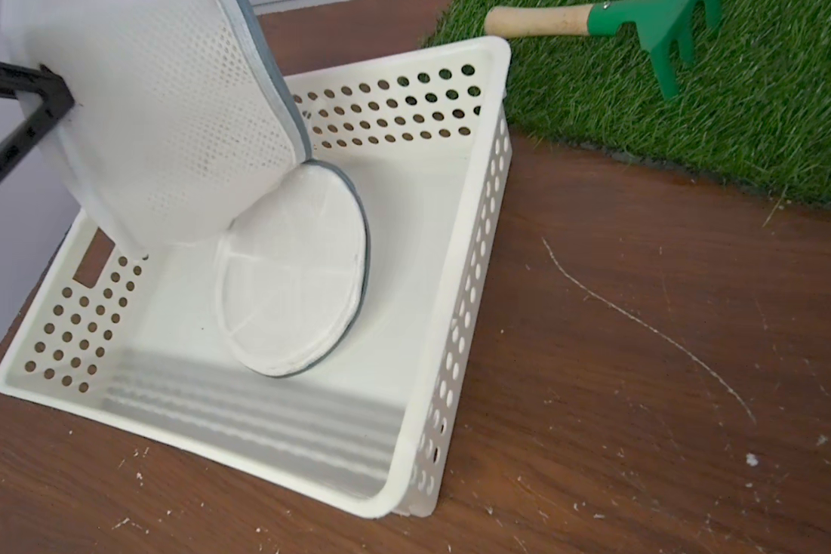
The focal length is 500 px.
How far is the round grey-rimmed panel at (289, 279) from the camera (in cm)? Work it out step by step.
Real span ≈ 13.8 cm
Edge pixels: (223, 337), (362, 215)
Span in the image = √((362 − 223)² + (337 − 215)²) = 185 px
Distance = focal length × real span ÷ span in the image = 500 × 13.8 ÷ 185 = 37.3 cm
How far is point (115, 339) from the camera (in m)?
0.445
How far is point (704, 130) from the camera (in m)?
0.294
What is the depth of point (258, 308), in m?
0.375
